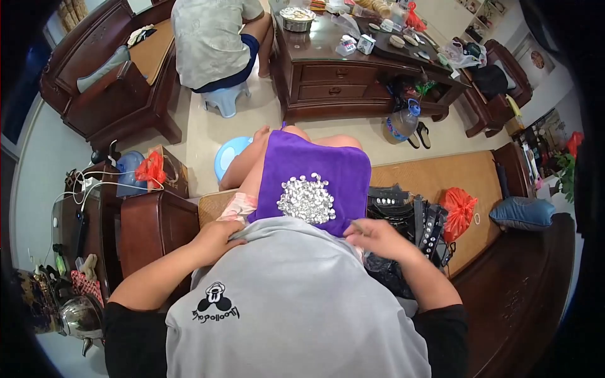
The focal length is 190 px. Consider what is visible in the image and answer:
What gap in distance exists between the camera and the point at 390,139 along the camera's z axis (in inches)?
47.06

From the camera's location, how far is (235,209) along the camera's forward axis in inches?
16.97

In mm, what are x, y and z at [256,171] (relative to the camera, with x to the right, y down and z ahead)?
(-89, -41, 452)

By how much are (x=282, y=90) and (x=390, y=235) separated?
3.174ft

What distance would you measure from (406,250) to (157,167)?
0.917 m

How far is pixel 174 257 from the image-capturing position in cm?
26.4

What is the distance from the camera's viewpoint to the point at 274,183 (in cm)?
42.8

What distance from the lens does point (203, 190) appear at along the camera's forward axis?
1.065 meters

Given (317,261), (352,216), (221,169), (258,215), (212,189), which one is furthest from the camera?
(212,189)

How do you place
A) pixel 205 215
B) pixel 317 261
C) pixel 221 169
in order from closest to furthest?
pixel 317 261 → pixel 205 215 → pixel 221 169

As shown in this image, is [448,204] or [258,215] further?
[448,204]

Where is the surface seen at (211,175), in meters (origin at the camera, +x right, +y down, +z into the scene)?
(-0.497, -0.077, 1.087)

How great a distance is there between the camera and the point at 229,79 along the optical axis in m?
0.867

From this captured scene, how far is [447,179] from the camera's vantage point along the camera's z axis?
701mm

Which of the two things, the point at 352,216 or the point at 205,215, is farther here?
the point at 205,215

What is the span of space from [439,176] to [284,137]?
72.9 centimetres

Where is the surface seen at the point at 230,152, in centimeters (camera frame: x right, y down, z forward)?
(-30.1, -17.0, 86.4)

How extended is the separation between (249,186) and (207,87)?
78.4 cm

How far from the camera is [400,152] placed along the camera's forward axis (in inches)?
45.82

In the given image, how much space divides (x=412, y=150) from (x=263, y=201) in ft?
4.034

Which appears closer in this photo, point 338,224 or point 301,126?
point 338,224

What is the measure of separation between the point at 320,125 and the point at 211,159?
731 mm

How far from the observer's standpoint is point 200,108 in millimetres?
1193
